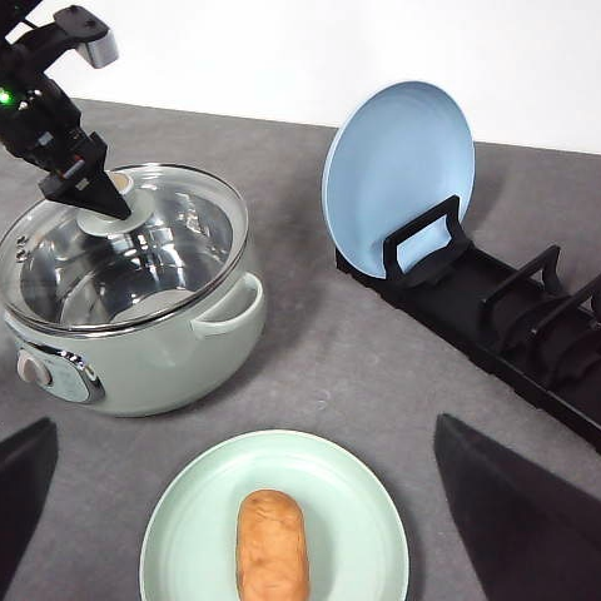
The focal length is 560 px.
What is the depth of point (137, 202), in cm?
50.9
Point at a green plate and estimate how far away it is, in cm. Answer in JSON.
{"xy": [361, 502], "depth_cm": 45.7}
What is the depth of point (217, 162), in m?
0.871
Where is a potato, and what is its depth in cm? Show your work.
Position in the image: (269, 545)
Edge pixels: (237, 545), (306, 545)
Apparent size = 306 - 237 = 69 px
Physical size ≈ 4.9 cm
Distance = focal length * physical size / apparent size = 560 * 4.9 / 69 = 39.8 cm
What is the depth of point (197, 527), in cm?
46.4
